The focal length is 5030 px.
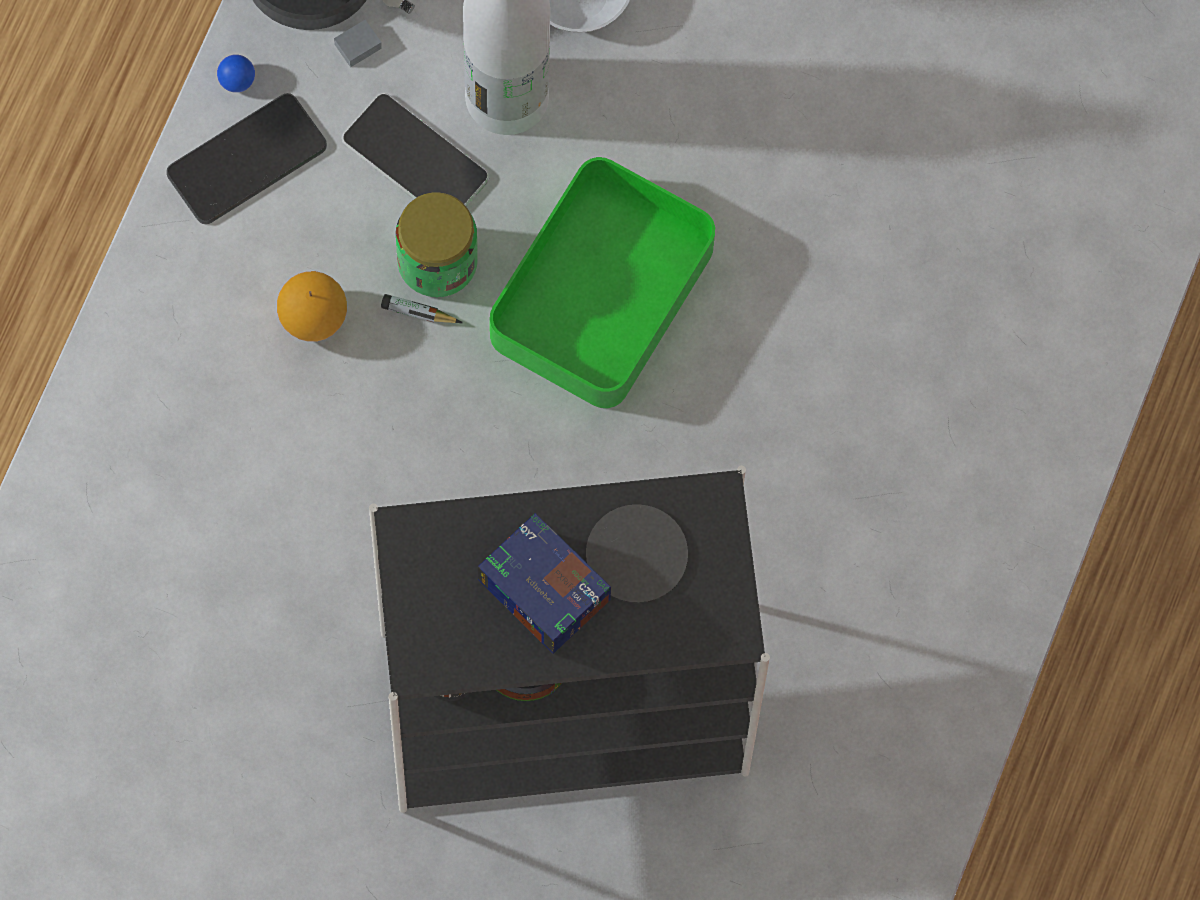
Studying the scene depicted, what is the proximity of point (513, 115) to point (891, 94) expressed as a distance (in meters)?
0.403

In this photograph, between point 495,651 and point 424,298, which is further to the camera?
point 424,298

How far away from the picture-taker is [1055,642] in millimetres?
5988

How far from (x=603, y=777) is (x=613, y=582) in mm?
431

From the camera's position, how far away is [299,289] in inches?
202.30

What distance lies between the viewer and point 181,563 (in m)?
5.115

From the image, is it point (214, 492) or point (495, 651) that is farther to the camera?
point (214, 492)

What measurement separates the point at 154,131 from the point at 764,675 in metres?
1.744

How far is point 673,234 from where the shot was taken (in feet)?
17.157

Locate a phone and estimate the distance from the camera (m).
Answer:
[246, 158], 5.242 m

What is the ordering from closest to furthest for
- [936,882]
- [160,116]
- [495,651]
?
[495,651] < [936,882] < [160,116]

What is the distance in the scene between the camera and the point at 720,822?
5.041 meters

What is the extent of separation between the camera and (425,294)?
5.198 metres

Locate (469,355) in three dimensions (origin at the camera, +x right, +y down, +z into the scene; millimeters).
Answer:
(-135, -98, 5188)

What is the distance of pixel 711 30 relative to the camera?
5304 millimetres

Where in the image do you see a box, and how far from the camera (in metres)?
(544, 583), 4.615 metres

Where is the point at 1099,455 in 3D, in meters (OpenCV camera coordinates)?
(0.513, 0.006, 5.166)

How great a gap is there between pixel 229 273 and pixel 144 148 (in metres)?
0.985

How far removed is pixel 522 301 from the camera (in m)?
5.204
